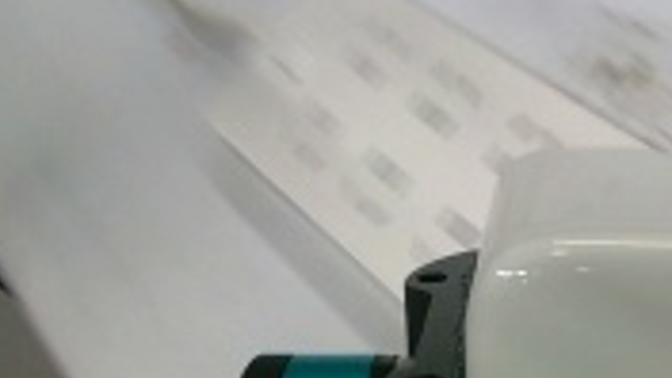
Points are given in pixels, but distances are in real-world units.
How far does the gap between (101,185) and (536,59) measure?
0.756ft

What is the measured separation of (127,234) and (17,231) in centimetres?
8.2

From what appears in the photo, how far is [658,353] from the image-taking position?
68 millimetres

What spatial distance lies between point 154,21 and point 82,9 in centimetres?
6.7

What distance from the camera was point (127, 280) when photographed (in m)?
0.401

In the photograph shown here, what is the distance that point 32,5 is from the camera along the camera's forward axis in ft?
1.789

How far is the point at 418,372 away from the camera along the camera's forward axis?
0.262 ft

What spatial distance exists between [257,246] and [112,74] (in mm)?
160

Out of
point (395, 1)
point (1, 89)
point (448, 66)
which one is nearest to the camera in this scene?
point (448, 66)

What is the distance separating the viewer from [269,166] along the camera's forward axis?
334 mm

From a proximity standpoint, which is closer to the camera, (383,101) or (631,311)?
(631,311)

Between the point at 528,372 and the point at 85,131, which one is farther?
the point at 85,131

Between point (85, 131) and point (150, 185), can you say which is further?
point (85, 131)

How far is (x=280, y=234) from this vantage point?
35.6 centimetres

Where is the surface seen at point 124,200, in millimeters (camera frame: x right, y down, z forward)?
(-97, 7, 424)

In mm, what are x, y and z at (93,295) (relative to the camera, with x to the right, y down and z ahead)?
(-109, 51, 411)

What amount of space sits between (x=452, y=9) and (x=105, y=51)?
0.214 meters

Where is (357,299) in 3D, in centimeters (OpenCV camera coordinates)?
(0.9, 4.2, 31.8)

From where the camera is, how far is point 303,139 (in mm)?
328

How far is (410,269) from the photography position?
27.4 centimetres

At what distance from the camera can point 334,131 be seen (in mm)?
320

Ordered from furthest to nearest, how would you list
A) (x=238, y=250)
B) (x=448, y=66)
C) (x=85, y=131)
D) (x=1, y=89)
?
1. (x=1, y=89)
2. (x=85, y=131)
3. (x=238, y=250)
4. (x=448, y=66)

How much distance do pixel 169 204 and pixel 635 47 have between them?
22.1cm
